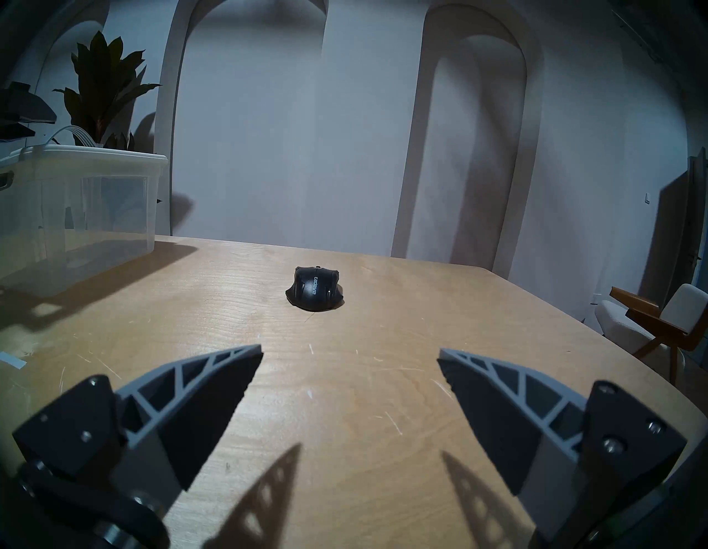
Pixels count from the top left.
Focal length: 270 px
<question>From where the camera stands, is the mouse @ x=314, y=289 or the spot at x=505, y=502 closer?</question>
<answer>The spot at x=505, y=502</answer>
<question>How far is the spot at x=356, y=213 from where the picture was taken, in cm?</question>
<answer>~143.5 cm</answer>
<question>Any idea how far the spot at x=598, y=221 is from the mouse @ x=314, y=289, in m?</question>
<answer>~2.259 m</answer>
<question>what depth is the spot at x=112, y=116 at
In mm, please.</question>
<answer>~1025 mm</answer>
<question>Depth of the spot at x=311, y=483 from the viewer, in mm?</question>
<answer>~126 mm</answer>
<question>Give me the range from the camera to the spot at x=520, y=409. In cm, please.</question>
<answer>~6.4 cm</answer>
